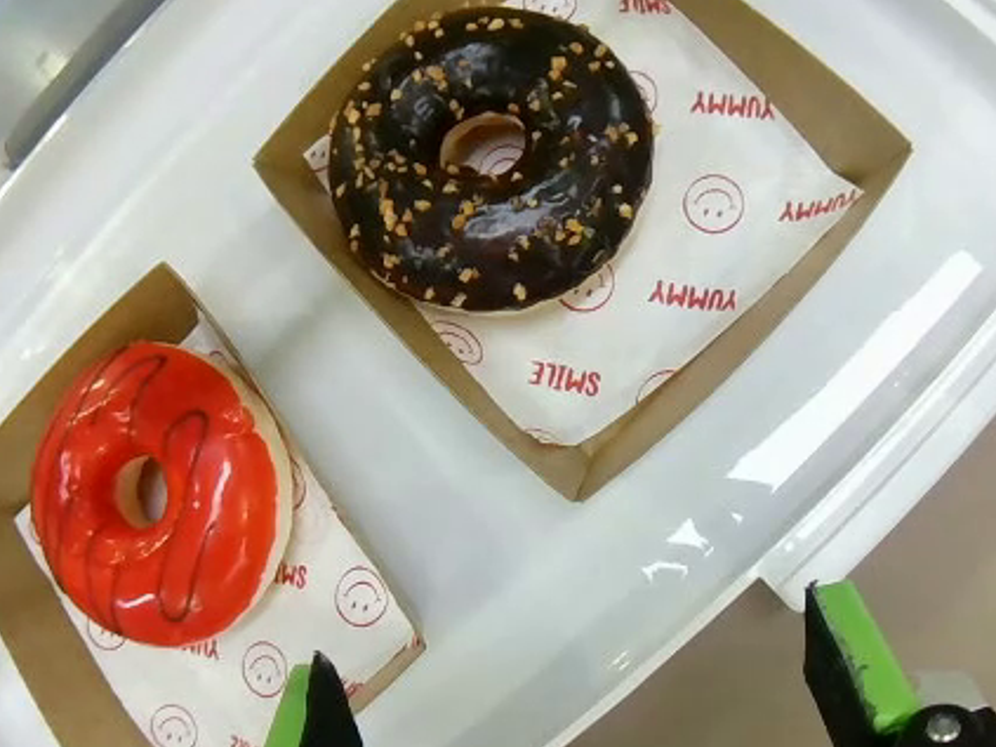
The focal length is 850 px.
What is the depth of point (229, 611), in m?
0.236
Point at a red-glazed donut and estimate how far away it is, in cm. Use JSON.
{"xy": [166, 583], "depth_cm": 23.3}
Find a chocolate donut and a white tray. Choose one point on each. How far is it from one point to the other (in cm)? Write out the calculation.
Chocolate donut: pixel (448, 232), depth ≈ 21.9 cm
White tray: pixel (552, 602), depth ≈ 23.7 cm
Difference across the image ≈ 10.6 cm
Depth difference = 23.7 − 21.9 = 1.8 cm
Total distance = √(difference across the image² + depth difference²) = √(10.6² + 1.8²) = 10.8 cm
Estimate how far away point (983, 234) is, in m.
0.216
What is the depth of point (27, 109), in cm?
29.7
